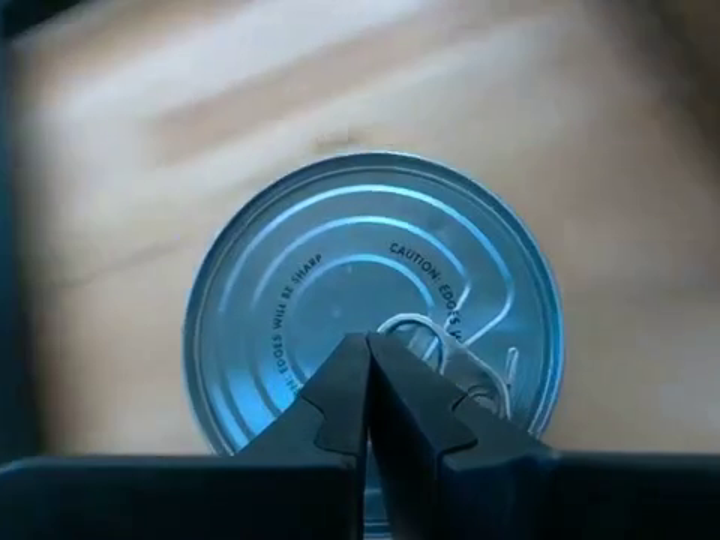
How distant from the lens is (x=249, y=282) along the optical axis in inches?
4.95

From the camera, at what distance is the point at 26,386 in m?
0.138

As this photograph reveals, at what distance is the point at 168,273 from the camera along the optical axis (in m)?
0.143

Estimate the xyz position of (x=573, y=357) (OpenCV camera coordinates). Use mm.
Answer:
(49, 20, 115)

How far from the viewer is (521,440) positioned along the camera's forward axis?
6.3 centimetres

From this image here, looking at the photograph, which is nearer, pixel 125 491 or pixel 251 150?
pixel 125 491

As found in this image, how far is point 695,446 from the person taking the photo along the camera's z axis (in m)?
0.107

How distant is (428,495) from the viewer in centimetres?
6.5

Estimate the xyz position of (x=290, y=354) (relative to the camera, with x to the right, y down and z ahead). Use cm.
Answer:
(-1.8, 2.1, 12.1)

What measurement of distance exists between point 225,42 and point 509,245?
4.41 inches

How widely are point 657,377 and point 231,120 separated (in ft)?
0.437

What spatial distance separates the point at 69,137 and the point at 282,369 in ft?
0.388

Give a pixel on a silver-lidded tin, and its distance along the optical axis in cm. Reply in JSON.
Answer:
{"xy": [347, 293], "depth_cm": 12.2}

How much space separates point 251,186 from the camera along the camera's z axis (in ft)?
0.470

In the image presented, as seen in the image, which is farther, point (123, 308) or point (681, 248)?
point (123, 308)

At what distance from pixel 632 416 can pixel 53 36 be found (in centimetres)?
22.4

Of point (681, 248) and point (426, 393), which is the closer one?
point (426, 393)

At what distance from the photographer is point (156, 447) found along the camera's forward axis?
13.3cm
